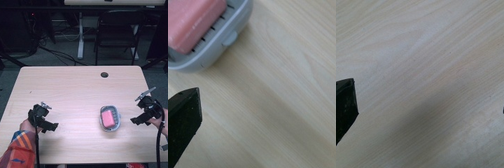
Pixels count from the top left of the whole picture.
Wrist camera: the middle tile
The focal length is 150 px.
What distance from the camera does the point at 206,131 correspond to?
20.0 cm

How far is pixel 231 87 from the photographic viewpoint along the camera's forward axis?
20.6 centimetres

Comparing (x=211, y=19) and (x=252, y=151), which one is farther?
(x=252, y=151)

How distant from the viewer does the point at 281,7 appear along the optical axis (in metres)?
0.218

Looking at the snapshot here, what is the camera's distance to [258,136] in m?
0.201

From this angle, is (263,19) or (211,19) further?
(263,19)

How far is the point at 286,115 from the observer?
0.204 m

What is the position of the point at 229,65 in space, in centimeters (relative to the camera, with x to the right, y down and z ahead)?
(-3.1, -2.5, 20.8)

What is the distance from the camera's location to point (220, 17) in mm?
176

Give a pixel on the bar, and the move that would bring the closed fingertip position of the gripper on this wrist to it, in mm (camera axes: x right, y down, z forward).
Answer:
(186, 21), offset (-77, -67, 38)

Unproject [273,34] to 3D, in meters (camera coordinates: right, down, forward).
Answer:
(0.031, -0.070, 0.214)

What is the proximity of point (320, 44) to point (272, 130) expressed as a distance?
0.454ft

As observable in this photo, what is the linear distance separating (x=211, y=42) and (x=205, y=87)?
70 mm

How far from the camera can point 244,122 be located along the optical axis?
0.202 meters

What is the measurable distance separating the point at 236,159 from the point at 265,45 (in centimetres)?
15.8

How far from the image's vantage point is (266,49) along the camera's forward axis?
211mm

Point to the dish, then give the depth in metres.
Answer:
(211,45), 0.157 metres

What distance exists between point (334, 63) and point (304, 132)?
10.6 centimetres

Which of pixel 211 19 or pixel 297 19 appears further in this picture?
pixel 297 19
